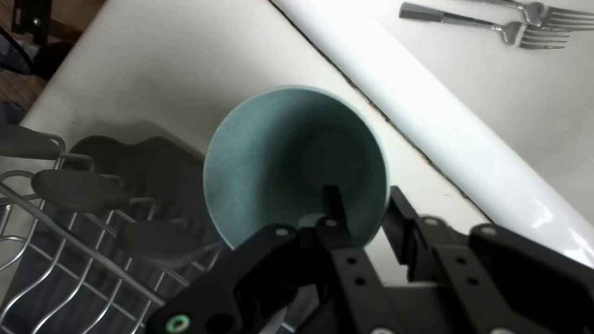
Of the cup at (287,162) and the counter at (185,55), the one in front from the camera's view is the cup.
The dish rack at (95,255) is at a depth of 0.195 m.
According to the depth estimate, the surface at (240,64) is 0.288 m from the camera.
